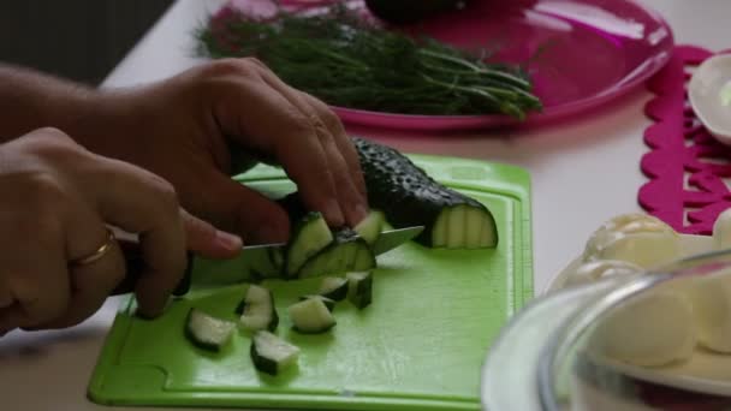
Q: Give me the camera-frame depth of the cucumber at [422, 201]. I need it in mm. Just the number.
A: 922
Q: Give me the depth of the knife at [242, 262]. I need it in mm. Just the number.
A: 875
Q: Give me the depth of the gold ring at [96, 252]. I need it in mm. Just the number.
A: 810
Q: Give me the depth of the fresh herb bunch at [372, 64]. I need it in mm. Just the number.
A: 1086
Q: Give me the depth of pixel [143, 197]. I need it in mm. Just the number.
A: 814
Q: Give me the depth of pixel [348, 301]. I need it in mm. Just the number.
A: 869
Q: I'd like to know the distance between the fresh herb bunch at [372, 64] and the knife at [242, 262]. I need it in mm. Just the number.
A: 248
